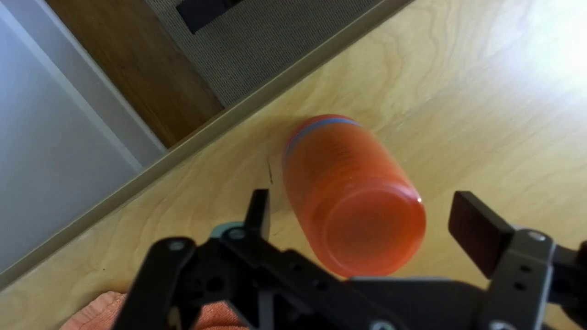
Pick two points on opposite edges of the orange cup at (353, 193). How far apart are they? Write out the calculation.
Actual span ≈ 5.9 cm
Edge pixels: (302, 228), (397, 164)
Span in the image = √((397 − 302)² + (228 − 164)²) = 115 px
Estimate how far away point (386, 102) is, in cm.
26.0
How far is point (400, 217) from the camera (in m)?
0.158
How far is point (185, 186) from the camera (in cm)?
27.1
